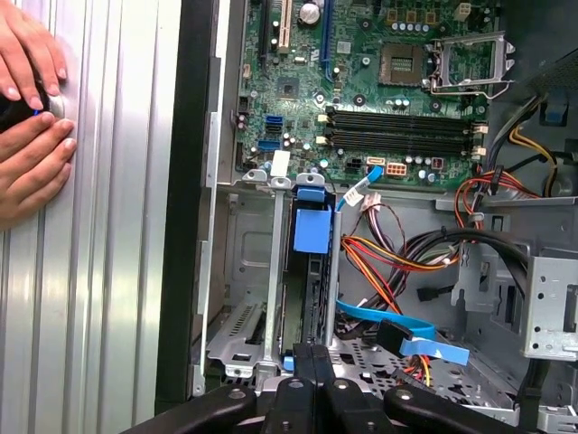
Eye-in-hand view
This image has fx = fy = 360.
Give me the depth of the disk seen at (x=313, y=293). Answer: roughly 8.8 inches
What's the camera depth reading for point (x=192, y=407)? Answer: roughly 3.9 inches
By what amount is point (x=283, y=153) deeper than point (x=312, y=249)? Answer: roughly 3.3 inches
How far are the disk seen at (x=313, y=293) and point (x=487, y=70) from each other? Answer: roughly 11.1 inches
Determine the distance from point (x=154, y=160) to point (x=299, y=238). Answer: roughly 9.3 inches
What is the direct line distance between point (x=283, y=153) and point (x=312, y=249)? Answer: roughly 4.5 inches
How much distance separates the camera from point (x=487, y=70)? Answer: roughly 13.3 inches
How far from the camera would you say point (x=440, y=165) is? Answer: roughly 13.5 inches
